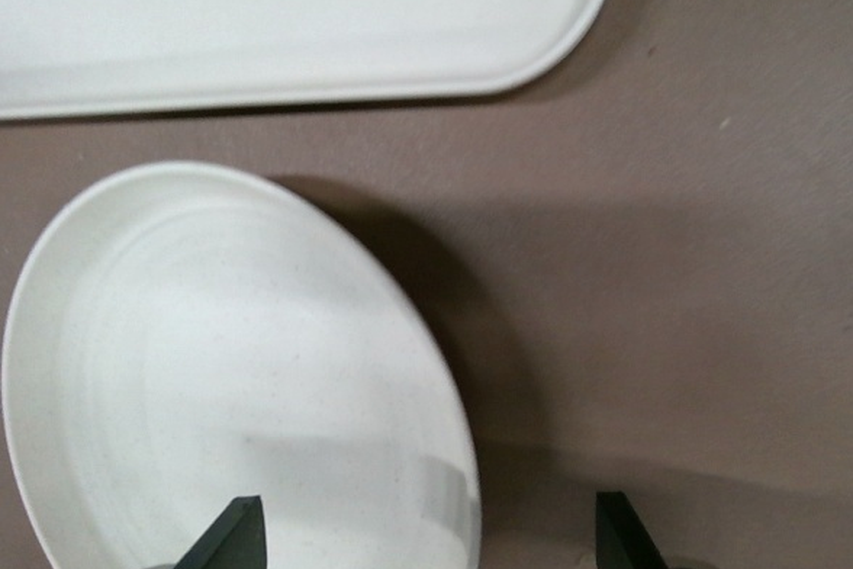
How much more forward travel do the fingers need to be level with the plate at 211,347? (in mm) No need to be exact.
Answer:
53 mm forward.
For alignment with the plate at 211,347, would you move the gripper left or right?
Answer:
Going by the photo, left.
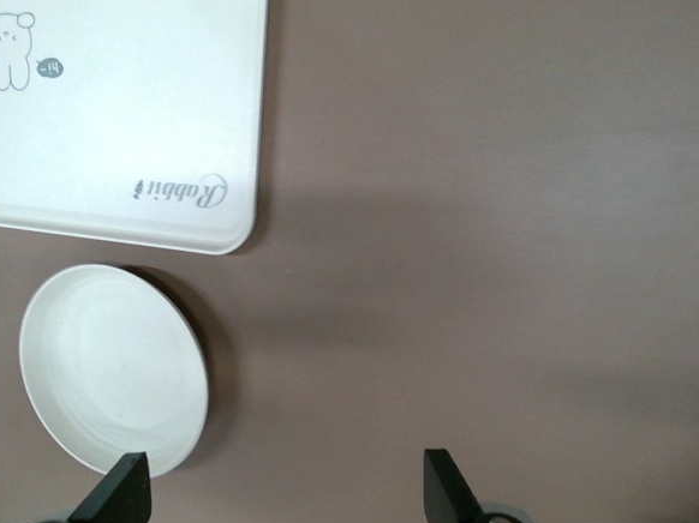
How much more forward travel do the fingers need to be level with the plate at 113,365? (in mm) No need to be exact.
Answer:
273 mm forward.
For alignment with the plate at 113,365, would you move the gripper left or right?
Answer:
Going by the photo, left.
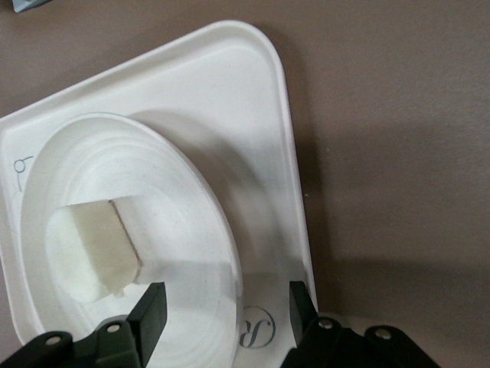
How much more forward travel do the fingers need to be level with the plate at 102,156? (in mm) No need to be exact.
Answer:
43 mm forward.
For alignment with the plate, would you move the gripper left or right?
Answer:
Going by the photo, left.
